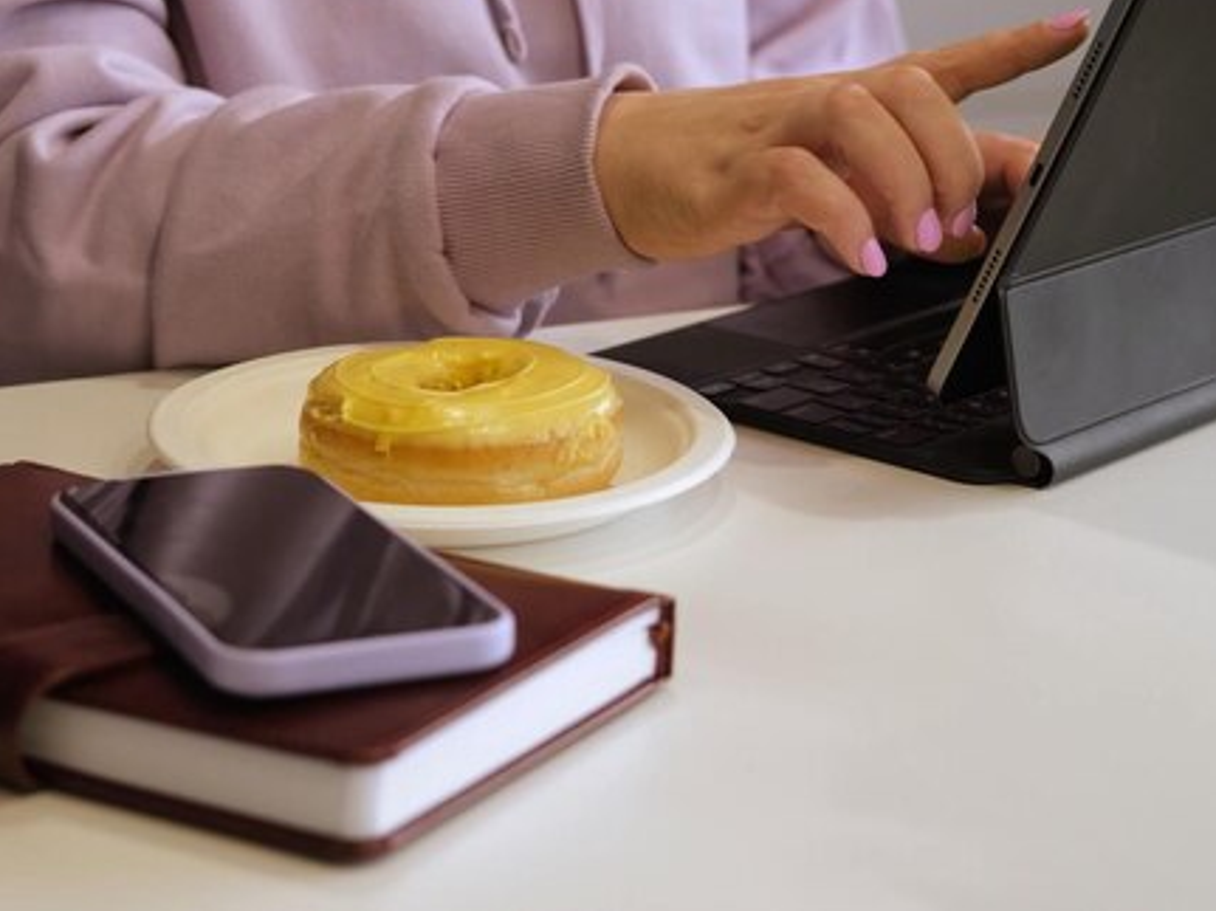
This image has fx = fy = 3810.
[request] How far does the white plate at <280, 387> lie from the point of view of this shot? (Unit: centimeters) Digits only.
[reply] 125.7
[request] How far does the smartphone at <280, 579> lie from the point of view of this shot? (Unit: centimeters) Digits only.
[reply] 99.6
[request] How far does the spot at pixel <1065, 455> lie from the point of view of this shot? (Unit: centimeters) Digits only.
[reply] 121.6
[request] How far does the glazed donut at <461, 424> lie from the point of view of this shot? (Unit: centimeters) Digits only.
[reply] 113.6
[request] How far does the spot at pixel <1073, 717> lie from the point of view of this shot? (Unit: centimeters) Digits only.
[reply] 105.3
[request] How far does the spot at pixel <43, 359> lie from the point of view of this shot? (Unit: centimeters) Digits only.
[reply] 135.4
